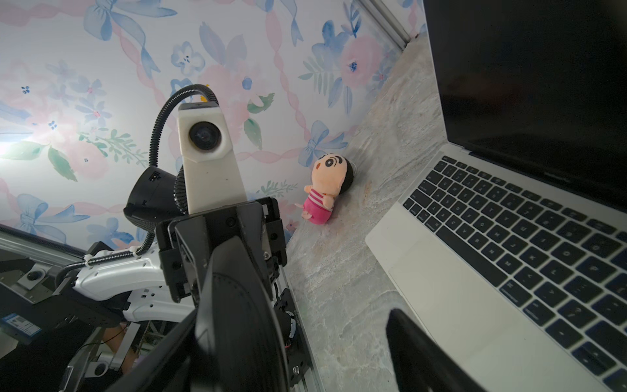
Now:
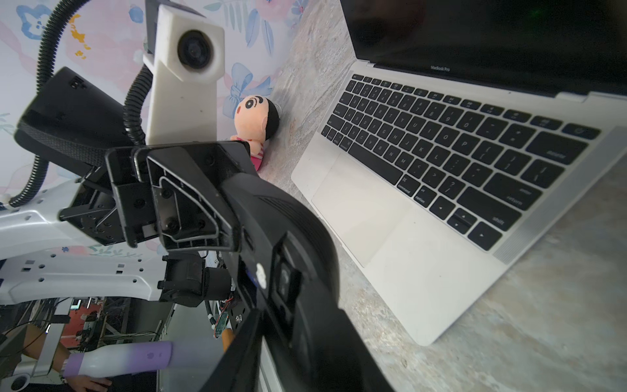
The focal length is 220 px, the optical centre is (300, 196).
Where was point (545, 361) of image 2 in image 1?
out of view
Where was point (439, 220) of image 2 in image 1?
[560, 347]
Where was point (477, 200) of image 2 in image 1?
[615, 341]
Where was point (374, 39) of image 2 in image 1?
[476, 135]
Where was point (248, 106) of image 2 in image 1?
[328, 164]
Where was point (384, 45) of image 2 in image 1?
[487, 142]
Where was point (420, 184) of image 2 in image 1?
[532, 297]
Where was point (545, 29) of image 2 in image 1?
out of view
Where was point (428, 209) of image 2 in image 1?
[544, 329]
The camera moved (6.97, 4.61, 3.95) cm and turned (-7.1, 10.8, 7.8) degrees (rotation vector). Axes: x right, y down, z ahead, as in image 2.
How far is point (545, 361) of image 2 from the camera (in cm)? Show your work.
In image 1: out of view, so can't triangulate
Estimated depth ≈ 14.6 cm
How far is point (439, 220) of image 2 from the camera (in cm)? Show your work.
In image 1: (560, 347)
Lens distortion: small, but non-square pixels can throw off triangulation
Estimated depth ≈ 21.0 cm
